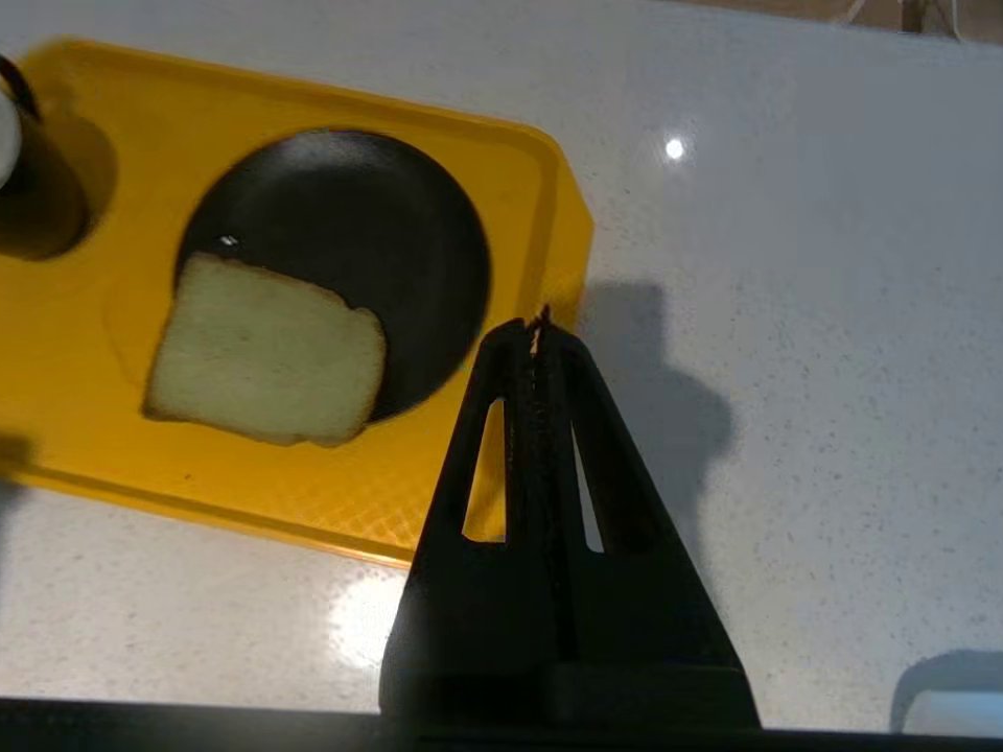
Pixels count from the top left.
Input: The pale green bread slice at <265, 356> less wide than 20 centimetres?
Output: yep
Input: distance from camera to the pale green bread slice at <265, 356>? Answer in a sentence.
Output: The pale green bread slice at <265, 356> sits about 40.4 centimetres away.
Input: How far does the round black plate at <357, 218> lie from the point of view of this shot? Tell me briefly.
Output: Maybe 43.8 centimetres.
